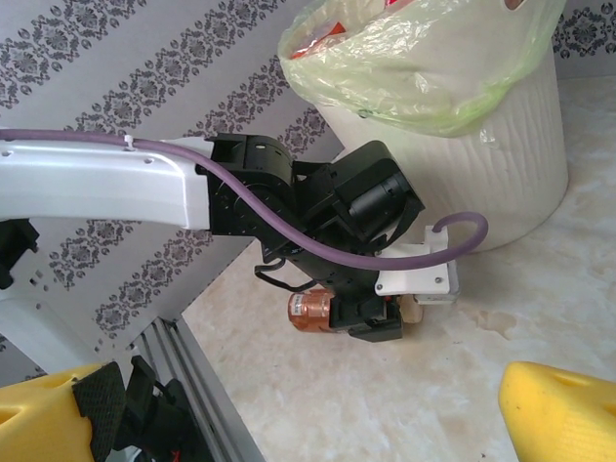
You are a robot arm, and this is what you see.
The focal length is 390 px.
Estimate how far from the lens point [604, 137] is. Roughly is fine.
48 cm
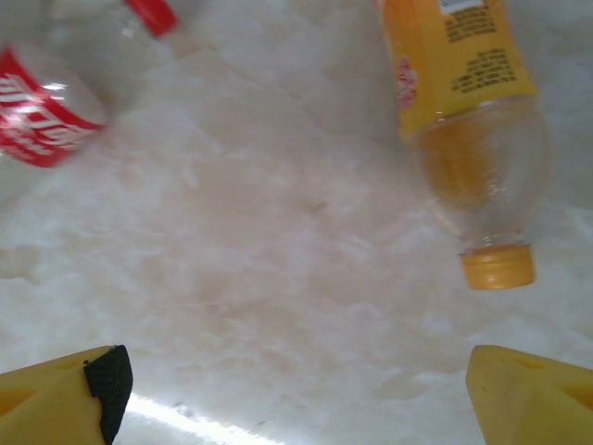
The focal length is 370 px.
Estimate how far from the lens point [365, 376] is. Roughly is fine.
21 cm
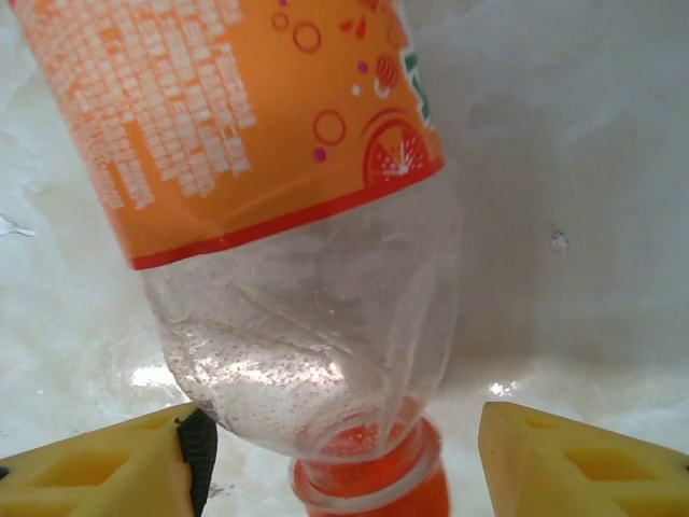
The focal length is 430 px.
Estimate how far from the lens point [108, 80] is. Roughly is fine.
6 cm
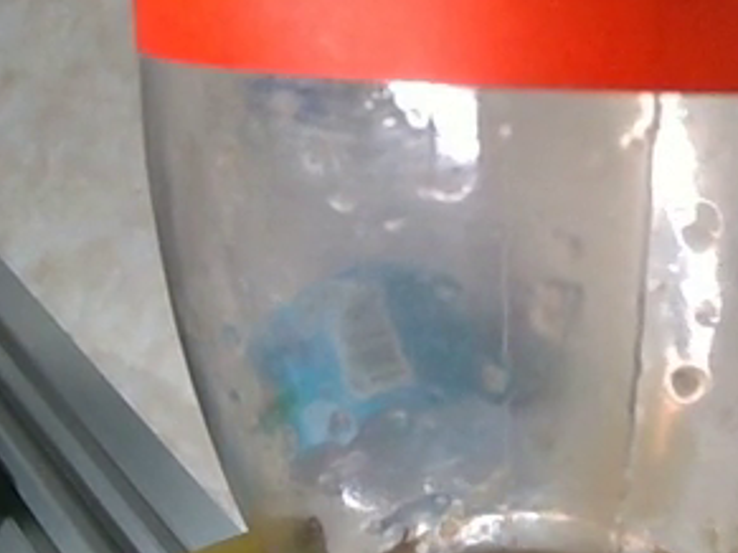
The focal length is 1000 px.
Estimate how far from the lens point [62, 143] is. Roughly is fine.
47 cm
